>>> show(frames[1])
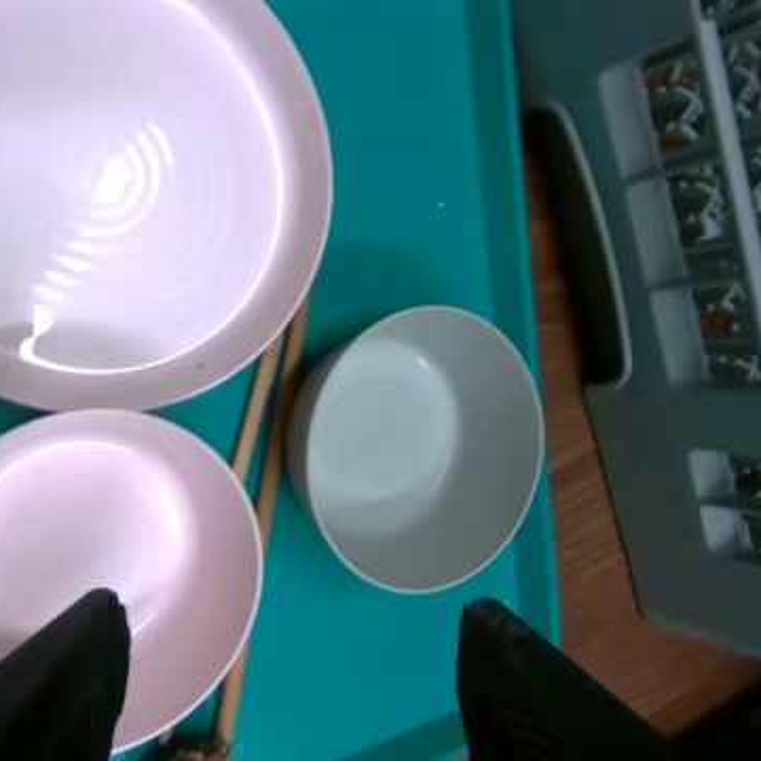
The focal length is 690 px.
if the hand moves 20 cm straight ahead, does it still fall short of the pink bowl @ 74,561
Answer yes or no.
No.
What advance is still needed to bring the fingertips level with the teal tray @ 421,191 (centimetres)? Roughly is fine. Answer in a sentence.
I'd say 27 cm.
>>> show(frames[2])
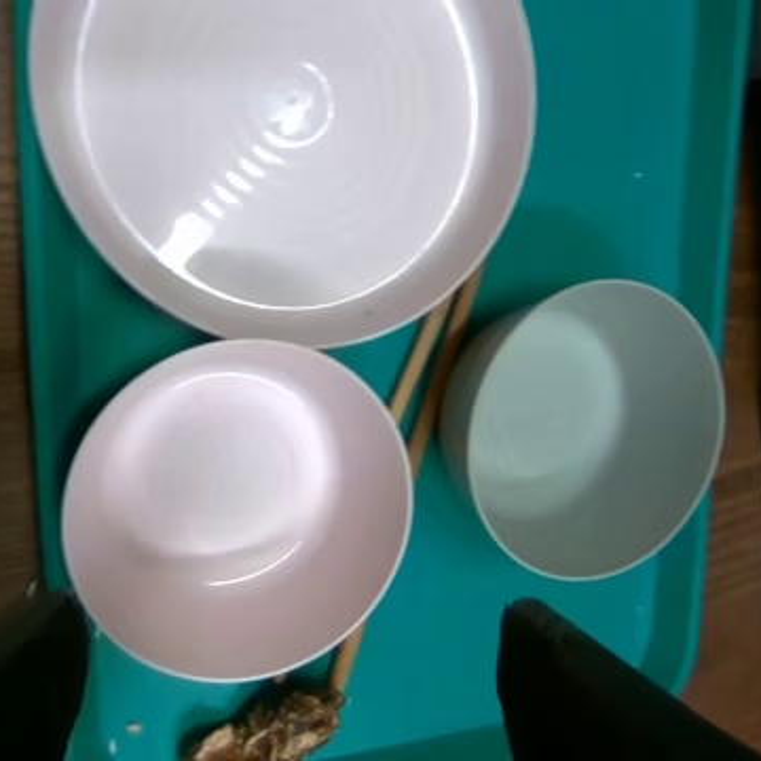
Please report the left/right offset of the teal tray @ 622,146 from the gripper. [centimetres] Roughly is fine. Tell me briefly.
Roughly 15 cm to the right for the teal tray @ 622,146.
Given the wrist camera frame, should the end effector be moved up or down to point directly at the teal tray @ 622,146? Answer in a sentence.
The gripper should go up.
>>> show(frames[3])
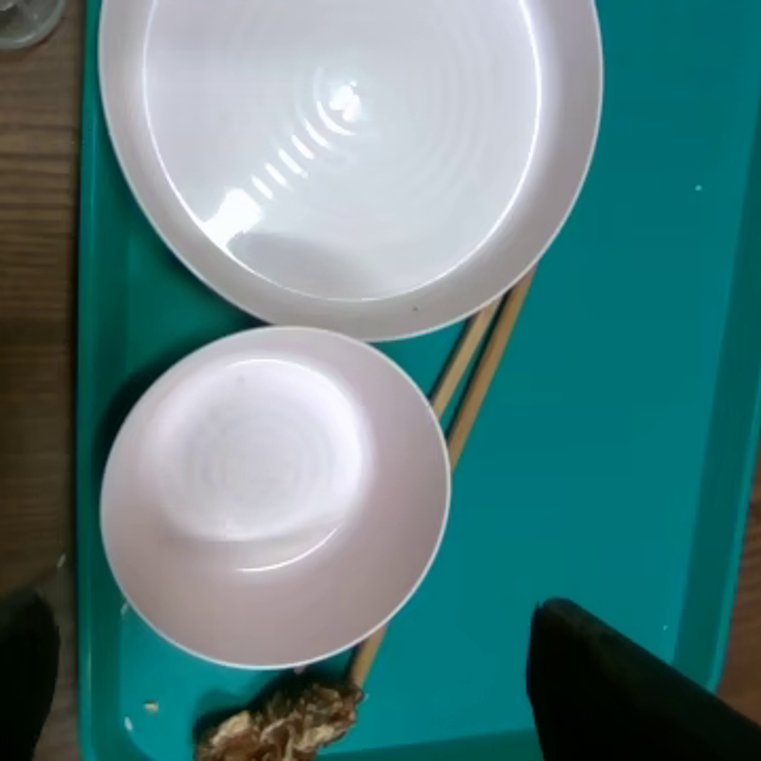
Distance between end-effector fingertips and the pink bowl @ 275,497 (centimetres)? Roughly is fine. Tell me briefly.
My estimate: 18 cm.
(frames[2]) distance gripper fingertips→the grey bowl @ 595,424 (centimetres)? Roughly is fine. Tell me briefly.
Estimated at 26 cm.
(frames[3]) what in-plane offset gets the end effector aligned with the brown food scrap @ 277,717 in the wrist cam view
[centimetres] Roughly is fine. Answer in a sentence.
Go 1 cm to the left and 17 cm down.
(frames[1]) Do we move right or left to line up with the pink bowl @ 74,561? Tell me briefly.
Left, I think.
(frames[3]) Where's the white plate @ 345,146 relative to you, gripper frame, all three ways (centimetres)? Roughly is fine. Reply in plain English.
About 2 cm to the right, 4 cm up and 20 cm forward.
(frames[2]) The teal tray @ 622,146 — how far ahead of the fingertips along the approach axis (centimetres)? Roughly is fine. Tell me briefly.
About 25 cm, forward only.
